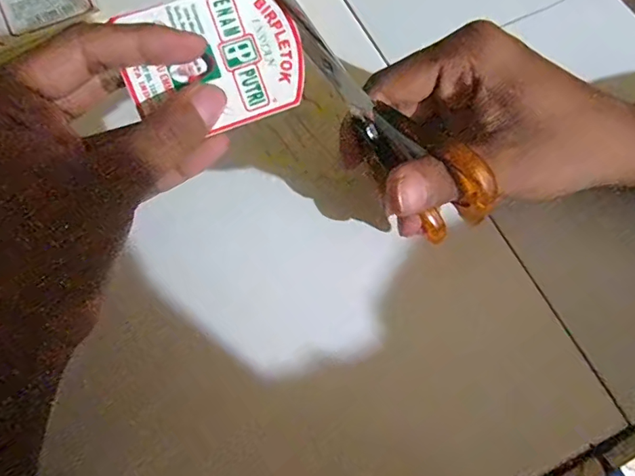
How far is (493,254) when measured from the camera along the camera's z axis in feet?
0.862

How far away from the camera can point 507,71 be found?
19.4 centimetres

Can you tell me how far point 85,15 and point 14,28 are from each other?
0.144ft

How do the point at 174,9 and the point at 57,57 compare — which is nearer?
the point at 57,57

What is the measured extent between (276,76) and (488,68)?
0.292 feet

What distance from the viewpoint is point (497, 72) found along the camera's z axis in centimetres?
19.3

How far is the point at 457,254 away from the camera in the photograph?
0.269 metres

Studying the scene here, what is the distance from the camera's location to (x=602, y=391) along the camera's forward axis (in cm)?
23.3

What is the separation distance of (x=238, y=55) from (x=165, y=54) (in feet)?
0.100

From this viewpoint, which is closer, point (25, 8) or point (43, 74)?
point (43, 74)

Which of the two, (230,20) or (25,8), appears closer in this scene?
(230,20)

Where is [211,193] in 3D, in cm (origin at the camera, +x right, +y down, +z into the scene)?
(-6.6, -2.7, 28.8)

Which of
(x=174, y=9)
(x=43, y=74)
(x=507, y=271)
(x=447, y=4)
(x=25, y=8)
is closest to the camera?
(x=43, y=74)

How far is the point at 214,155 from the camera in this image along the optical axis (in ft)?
0.651

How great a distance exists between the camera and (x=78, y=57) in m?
0.165

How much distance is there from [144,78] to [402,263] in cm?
16.6

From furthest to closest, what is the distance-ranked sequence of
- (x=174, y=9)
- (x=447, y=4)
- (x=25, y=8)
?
(x=447, y=4) > (x=25, y=8) > (x=174, y=9)

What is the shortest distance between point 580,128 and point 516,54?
41mm

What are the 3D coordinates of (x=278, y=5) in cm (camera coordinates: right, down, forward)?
(-1.6, -9.7, 19.1)

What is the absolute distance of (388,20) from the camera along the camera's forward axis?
0.560 metres

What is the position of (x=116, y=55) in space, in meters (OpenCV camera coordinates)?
(-0.074, -0.067, 0.170)

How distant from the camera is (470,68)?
7.68 inches

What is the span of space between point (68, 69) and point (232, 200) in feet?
0.460
